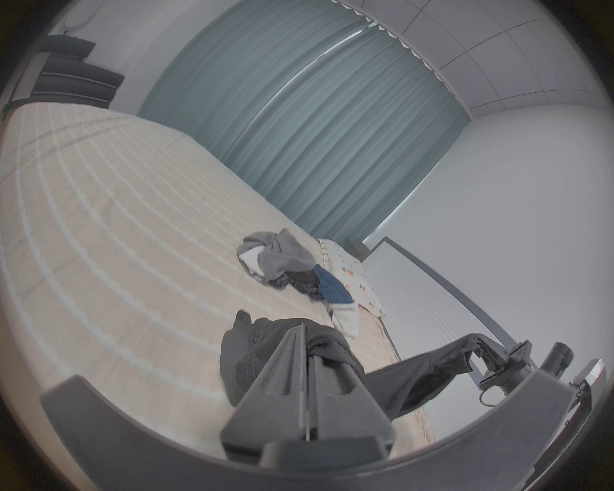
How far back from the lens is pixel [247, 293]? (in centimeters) 39.4 centimeters or so.
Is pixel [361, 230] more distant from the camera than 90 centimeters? yes
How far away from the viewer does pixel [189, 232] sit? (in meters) Depth: 0.387 meters.
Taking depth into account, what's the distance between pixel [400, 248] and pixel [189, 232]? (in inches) Best guess: 51.6 inches.
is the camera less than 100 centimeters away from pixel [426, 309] yes
